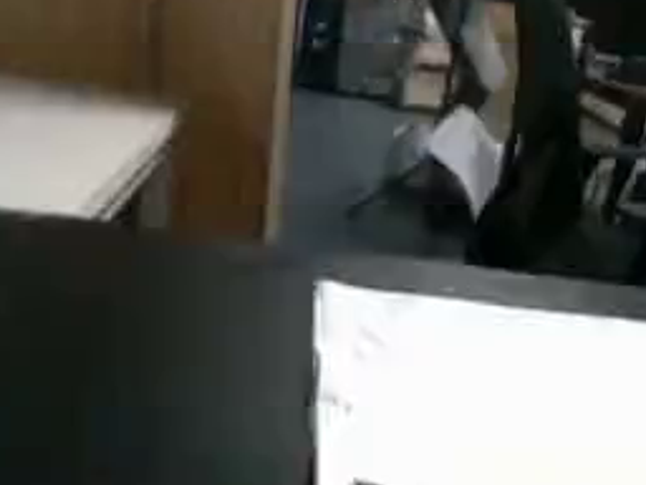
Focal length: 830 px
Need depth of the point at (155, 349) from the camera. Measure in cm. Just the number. 42.3
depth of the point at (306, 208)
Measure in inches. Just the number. 143.4
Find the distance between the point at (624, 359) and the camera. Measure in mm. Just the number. 466
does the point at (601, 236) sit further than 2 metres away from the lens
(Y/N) N.
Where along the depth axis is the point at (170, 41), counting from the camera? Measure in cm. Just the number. 129.7
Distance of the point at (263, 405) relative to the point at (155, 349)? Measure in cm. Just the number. 7.4
